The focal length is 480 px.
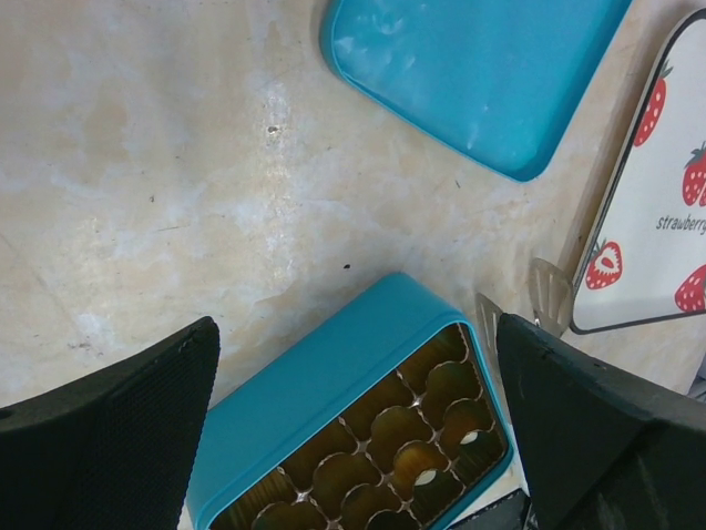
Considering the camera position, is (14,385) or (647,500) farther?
(14,385)

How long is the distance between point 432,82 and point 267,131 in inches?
3.86

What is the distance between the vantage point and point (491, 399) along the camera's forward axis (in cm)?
32.6

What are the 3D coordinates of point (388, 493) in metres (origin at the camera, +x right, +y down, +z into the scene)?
(0.024, 0.155, 0.324)

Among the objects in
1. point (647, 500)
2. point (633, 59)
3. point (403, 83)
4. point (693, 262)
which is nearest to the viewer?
point (647, 500)

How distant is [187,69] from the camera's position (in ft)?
0.659

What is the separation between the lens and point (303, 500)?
27.7cm

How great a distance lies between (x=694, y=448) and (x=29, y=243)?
22.7 centimetres

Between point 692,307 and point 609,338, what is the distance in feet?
0.462

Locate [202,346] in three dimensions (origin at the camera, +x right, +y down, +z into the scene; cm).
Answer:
(-4.2, 2.2, 13.2)

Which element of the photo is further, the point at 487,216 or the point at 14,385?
the point at 487,216

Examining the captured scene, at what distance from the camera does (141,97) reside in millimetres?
197

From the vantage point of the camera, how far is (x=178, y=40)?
195mm

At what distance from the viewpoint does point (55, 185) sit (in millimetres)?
194

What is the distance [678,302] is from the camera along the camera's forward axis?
0.535m

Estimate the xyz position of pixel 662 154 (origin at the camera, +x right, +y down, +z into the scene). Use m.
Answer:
(0.266, -0.095, 0.405)

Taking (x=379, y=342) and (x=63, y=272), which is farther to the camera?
(x=379, y=342)

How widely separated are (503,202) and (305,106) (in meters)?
0.165

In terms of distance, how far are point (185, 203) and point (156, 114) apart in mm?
41

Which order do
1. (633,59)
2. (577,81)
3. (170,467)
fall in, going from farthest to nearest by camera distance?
(633,59) → (577,81) → (170,467)

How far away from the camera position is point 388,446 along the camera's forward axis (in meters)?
0.302

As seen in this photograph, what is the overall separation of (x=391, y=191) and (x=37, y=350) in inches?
7.69

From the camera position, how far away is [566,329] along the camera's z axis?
0.432 metres
